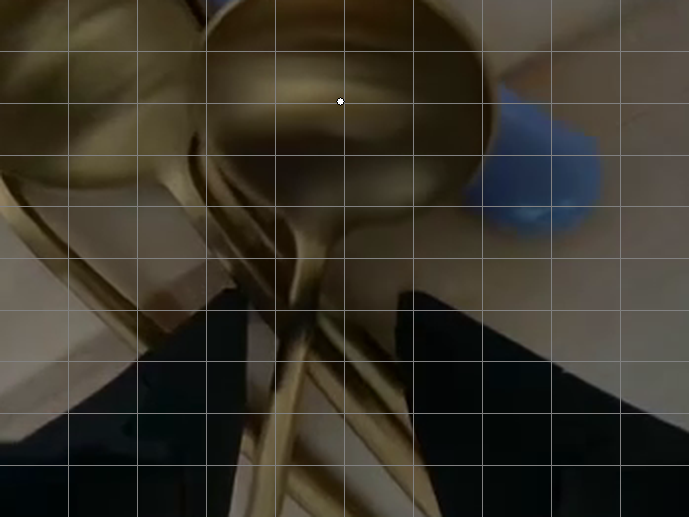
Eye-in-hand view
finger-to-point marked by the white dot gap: 4 cm
